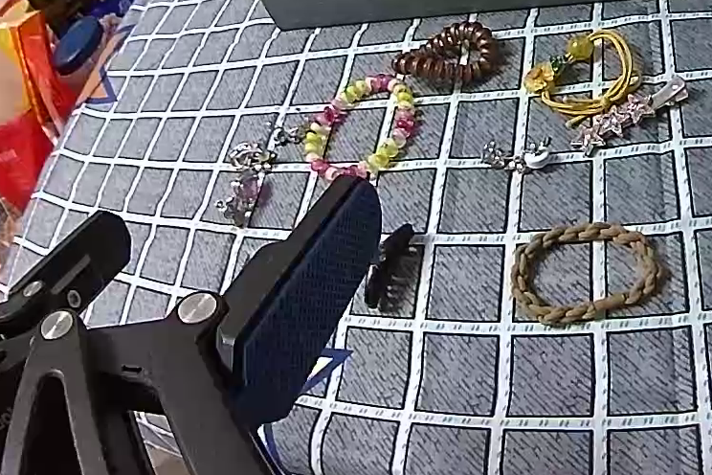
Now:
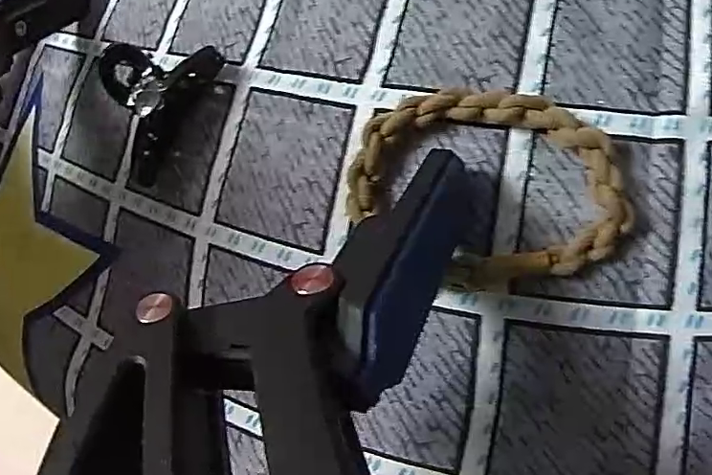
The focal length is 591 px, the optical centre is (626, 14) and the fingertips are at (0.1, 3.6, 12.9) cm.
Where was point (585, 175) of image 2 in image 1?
[634, 256]
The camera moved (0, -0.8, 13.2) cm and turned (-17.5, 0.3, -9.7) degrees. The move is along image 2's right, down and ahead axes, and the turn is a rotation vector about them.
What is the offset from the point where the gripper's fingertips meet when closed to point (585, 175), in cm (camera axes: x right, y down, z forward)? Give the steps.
Same point in image 1: (634, 256)
Lens distortion: too large to triangulate
Depth by eye ~ 12.4 cm
Right of the camera = (x - centre x) * depth / focal length = (585 - 626) * 12.4 / 591 = -0.9 cm
Down from the camera = (y - centre y) * depth / focal length = (175 - 14) * 12.4 / 591 = 3.4 cm
Offset = (right, down, depth) - fingertips = (-0.9, 3.4, 12.4) - (0.1, 3.6, 12.9) = (-1.0, -0.2, -0.5) cm
Between the fingers? yes
